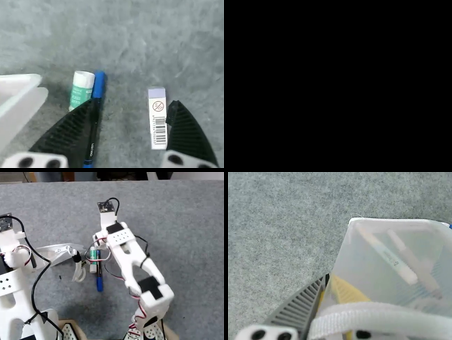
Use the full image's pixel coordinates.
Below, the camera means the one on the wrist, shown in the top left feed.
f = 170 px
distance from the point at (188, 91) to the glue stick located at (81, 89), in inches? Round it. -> Straight line: 4in.
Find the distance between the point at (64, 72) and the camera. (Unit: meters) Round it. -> The camera is 0.17m from the point at (64, 72).
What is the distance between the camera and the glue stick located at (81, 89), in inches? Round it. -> Approximately 6in.
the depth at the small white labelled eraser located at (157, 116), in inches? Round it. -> Roughly 6in from the viewpoint.
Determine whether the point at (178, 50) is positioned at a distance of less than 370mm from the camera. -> yes
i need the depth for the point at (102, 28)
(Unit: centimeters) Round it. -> About 16cm.
